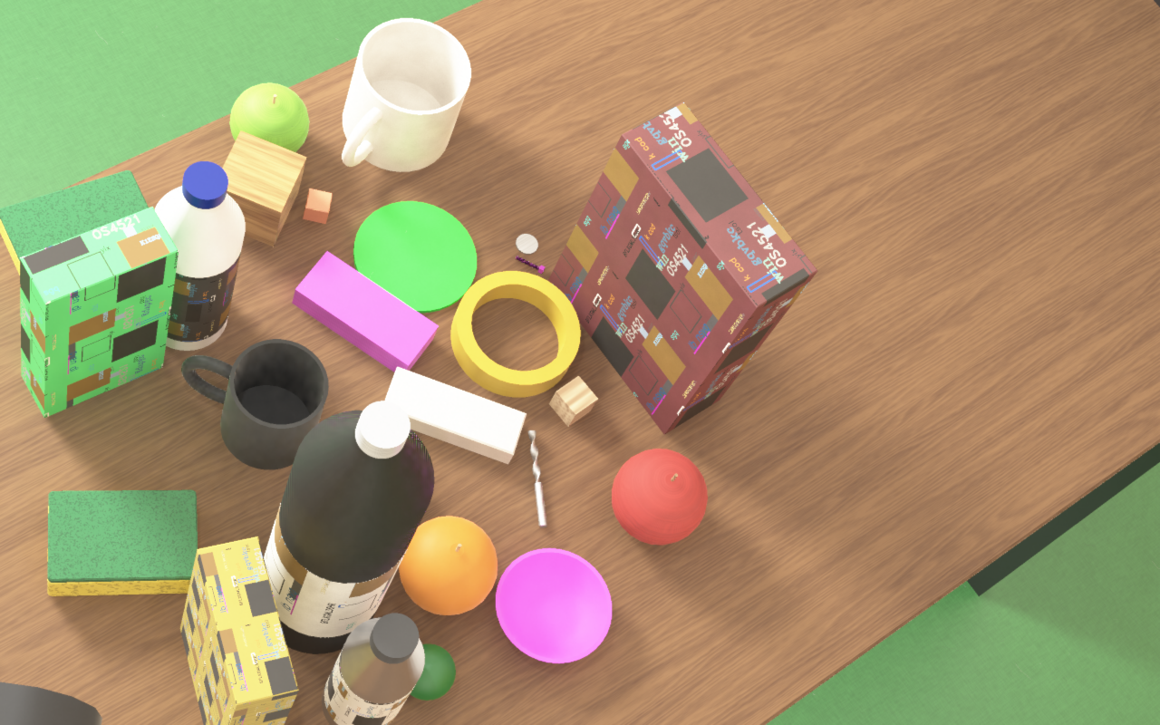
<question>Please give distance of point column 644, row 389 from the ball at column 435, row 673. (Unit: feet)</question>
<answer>1.0</answer>
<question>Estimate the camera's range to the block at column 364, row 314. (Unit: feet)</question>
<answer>4.8</answer>
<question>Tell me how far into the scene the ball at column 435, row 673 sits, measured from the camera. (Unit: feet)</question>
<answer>4.4</answer>
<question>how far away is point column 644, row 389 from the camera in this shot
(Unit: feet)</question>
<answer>4.9</answer>
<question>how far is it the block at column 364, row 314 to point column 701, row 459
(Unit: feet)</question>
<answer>0.9</answer>
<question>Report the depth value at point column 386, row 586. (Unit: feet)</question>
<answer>4.2</answer>
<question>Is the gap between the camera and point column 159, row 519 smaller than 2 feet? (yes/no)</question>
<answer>no</answer>
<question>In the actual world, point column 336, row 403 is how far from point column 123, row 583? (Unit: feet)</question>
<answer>0.7</answer>
